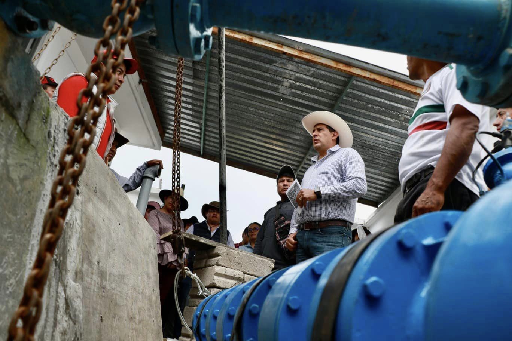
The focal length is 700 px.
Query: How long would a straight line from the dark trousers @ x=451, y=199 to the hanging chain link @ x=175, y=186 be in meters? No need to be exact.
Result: 2.0 metres
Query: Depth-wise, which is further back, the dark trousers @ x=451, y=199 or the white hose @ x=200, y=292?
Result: the white hose
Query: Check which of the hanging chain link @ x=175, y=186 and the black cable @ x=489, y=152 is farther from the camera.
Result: the hanging chain link
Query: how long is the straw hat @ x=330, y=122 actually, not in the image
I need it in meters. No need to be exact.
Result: 0.4 metres
